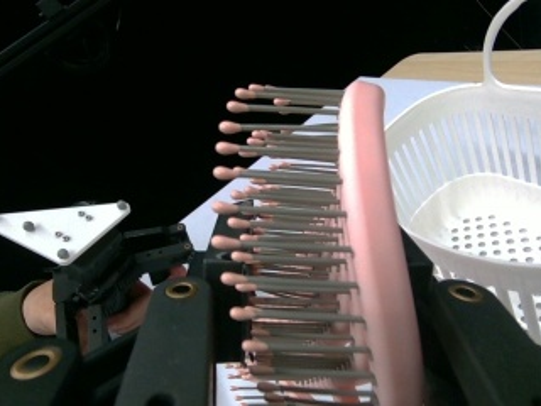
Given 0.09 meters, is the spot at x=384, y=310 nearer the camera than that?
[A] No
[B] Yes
B
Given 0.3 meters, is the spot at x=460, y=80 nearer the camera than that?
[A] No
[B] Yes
A
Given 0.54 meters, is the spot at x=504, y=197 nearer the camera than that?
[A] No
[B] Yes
B
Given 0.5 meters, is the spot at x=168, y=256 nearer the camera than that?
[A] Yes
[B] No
A
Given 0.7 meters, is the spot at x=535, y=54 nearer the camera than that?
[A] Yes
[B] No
A
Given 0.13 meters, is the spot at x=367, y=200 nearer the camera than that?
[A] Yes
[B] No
A
